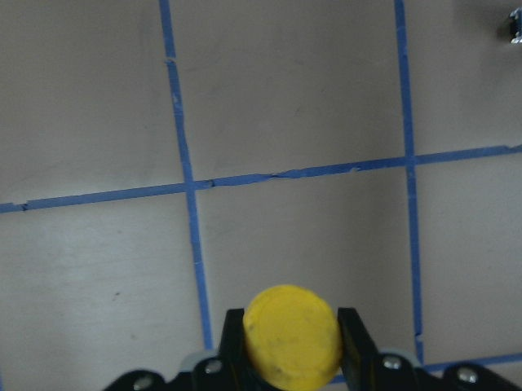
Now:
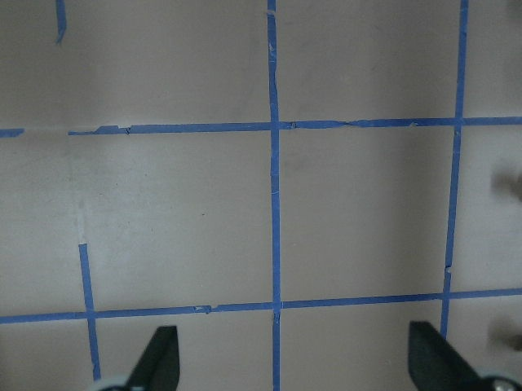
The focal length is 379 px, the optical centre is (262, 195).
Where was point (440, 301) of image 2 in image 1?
hidden
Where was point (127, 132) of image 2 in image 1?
[23, 209]
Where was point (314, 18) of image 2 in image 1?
[221, 60]
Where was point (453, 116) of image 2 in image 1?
[402, 154]
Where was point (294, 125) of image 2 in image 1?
[211, 184]
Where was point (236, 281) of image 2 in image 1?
[166, 367]
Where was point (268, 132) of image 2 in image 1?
[183, 194]
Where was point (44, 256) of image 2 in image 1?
out of view
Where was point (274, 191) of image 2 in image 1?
[198, 261]
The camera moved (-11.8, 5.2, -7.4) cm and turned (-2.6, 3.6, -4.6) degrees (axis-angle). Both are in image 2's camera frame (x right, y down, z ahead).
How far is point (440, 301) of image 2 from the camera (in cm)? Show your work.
In image 1: hidden, so can't triangulate
Depth by eye ≈ 53.4 cm
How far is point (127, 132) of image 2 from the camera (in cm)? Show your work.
In image 1: (23, 209)
Lens distortion: small
Corrected for the turn = (23, 209) rotated by (2.6, -3.6, 4.6) degrees = (-11, 171)
Parallax in x = -11 - 127 = -138 px
Pixels from centre = -11 - 262 = -273 px
Depth = (focal length * move right - pixels from centre * move ahead) / parallax = (379 * (-11.8) - (-273) * (-7.4)) / (-138) = (-4472.2 - 2020.2) / (-138) = -6492.4 / (-138) = 47.0 cm
